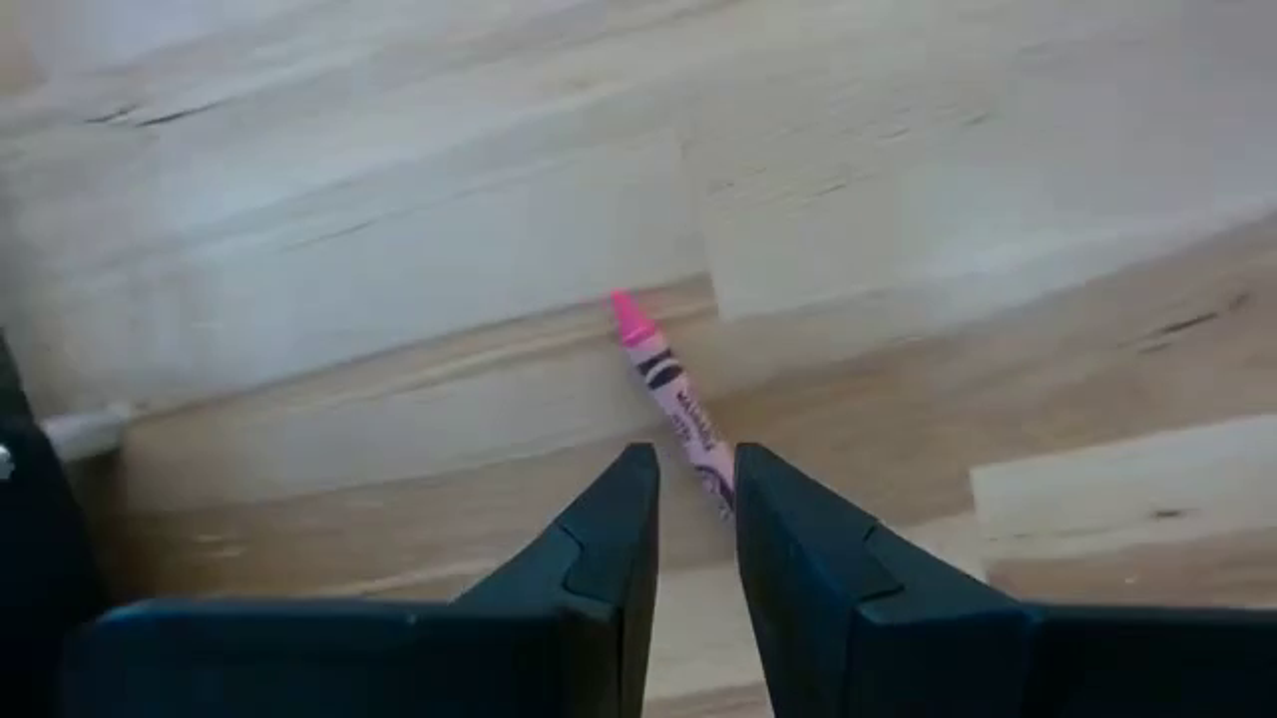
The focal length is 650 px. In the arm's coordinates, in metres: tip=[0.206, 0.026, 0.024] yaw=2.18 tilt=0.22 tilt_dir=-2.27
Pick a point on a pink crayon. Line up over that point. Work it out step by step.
Pink crayon: at (711, 455)
Going straight down, the gripper lands at: (698, 427)
Gap right in the picture ≈ 0.003 m
Gap up in the picture ≈ -0.006 m
Picture right, in the arm's axes = (cos(yaw), sin(yaw)) = (cos(2.18), sin(2.18)) = (-0.572, 0.820)
Picture up, in the arm's axes = (-sin(yaw), cos(yaw)) = (-0.820, -0.572)
Move = gap right × picture right + gap up × picture up = 0.003 × (-0.572, 0.820) + (-0.006) × (-0.820, -0.572) = (0.003, 0.006) m
New position = tip + move = (0.206, 0.026) + (0.003, 0.006) = (0.209, 0.032) m
Distance to move = √(0.003² + 0.006²) = 0.007 m
Lined up before moving (within 0.02 m)? 0.007 < 0.02, so yes
